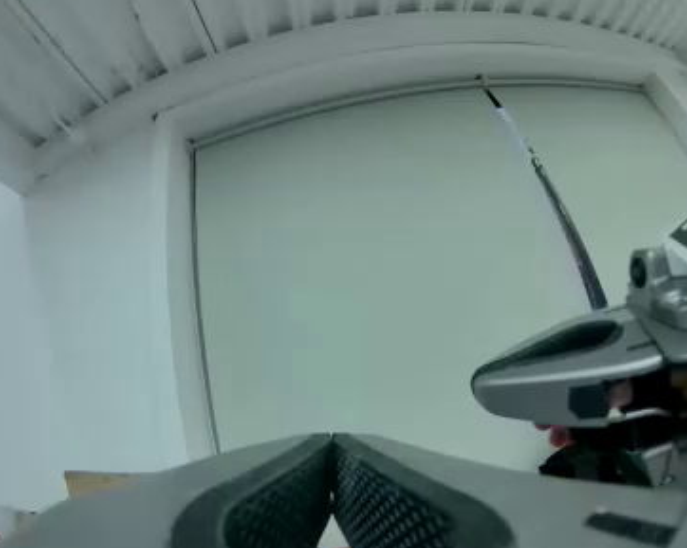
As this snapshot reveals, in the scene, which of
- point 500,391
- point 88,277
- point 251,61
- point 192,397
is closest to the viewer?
point 500,391

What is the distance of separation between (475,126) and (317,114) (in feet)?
2.737

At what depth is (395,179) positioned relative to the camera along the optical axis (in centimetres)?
127.1

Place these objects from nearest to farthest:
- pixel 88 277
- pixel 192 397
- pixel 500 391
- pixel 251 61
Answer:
1. pixel 500 391
2. pixel 192 397
3. pixel 88 277
4. pixel 251 61

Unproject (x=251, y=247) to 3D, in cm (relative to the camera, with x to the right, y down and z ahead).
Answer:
(-40.1, -11.9, 120.9)

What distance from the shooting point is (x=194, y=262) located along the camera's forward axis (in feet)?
3.940

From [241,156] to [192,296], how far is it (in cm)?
78.0

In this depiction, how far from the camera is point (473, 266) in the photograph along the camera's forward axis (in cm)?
111.2

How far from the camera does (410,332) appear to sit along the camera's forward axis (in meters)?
1.046

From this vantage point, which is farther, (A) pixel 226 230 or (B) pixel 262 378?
(A) pixel 226 230

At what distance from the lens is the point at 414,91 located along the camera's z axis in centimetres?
143.8

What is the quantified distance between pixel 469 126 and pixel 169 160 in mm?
1516

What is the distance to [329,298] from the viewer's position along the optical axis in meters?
1.110

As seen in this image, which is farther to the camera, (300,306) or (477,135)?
(477,135)

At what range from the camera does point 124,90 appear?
1.278m

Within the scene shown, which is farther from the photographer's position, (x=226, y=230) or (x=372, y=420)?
(x=226, y=230)

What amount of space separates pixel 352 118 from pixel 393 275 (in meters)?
0.893

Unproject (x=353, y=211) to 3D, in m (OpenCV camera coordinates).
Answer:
(0.047, -0.273, 1.231)

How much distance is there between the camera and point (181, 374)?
888 millimetres

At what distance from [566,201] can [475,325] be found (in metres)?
0.788

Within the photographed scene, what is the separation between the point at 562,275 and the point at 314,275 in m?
1.057

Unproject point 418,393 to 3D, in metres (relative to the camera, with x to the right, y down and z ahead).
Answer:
(0.275, 0.431, 0.973)

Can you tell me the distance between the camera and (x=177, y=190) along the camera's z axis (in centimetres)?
121.2
